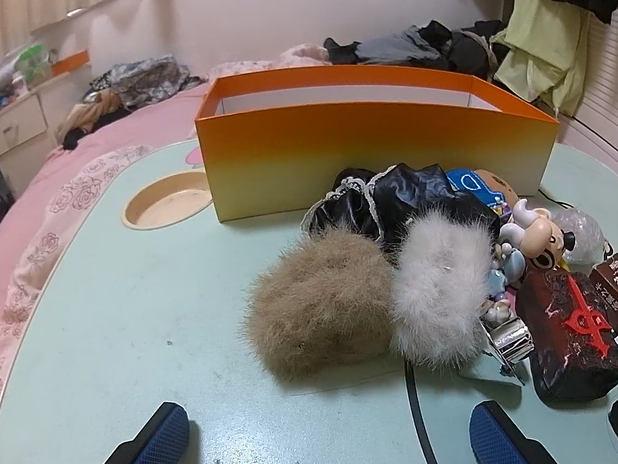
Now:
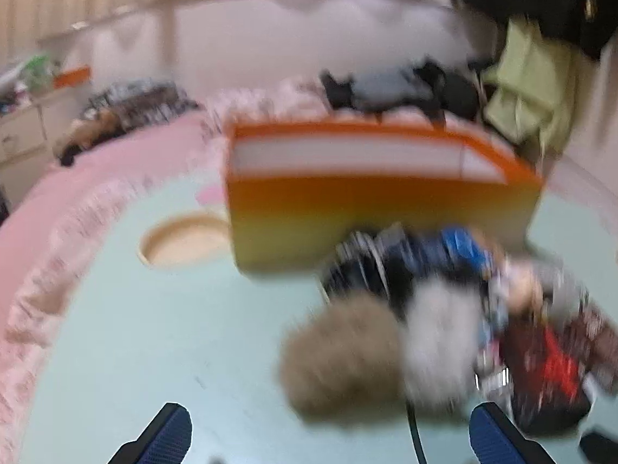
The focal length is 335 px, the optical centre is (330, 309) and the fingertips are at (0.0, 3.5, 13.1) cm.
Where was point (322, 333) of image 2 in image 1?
[294, 276]
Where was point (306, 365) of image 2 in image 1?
[276, 313]
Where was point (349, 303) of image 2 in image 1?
[327, 240]
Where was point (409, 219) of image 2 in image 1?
[407, 161]
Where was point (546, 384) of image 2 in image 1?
[572, 339]
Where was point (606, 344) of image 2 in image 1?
out of view
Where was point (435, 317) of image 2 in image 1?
[433, 255]
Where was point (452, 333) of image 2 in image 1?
[454, 274]
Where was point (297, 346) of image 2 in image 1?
[267, 292]
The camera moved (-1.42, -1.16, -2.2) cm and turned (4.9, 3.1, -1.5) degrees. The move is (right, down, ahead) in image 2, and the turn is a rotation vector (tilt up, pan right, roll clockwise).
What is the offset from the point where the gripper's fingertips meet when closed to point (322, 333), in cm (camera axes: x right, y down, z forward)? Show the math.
In image 1: (294, 276)
Lens distortion: small
Corrected for the turn = (294, 276) rotated by (-4.9, -3.1, 1.5) degrees = (276, 303)
Shift in x = 276 - 322 = -46 px
Pixels from centre = 276 - 330 = -54 px
Depth = (focal length · move right - pixels from centre · move ahead) / shift = (335 · (-1.42) - (-54) · (-2.2)) / (-46) = (-475.7 - 118.8) / (-46) = -594.5 / (-46) = 12.9 cm
Right of the camera = (x - centre x) · depth / focal length = (322 - 330) · 12.9 / 335 = -0.3 cm
Down from the camera = (y - centre y) · depth / focal length = (333 - 309) · 12.9 / 335 = 0.9 cm
Offset = (right, down, depth) - fingertips = (-0.3, 0.9, 12.9) - (0.0, 3.5, 13.1) = (-0.3, -2.6, -0.2) cm
Is that point where the fingertips would close? no
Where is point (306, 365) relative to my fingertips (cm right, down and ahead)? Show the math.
In image 1: (276, 313)
Lens distortion: small
Corrected for the turn = (276, 313) rotated by (-4.9, -3.1, 1.5) degrees = (256, 340)
Shift in x = 256 - 306 = -50 px
Pixels from centre = 256 - 330 = -74 px
Depth = (focal length · move right - pixels from centre · move ahead) / shift = (335 · (-1.42) - (-74) · (-2.2)) / (-50) = (-475.7 - 162.8) / (-50) = -638.5 / (-50) = 12.8 cm
Right of the camera = (x - centre x) · depth / focal length = (306 - 330) · 12.8 / 335 = -0.9 cm
Down from the camera = (y - centre y) · depth / focal length = (365 - 309) · 12.8 / 335 = 2.1 cm
Offset = (right, down, depth) - fingertips = (-0.9, 2.1, 12.8) - (0.0, 3.5, 13.1) = (-0.9, -1.4, -0.3) cm
Is that point where the fingertips would close? maybe
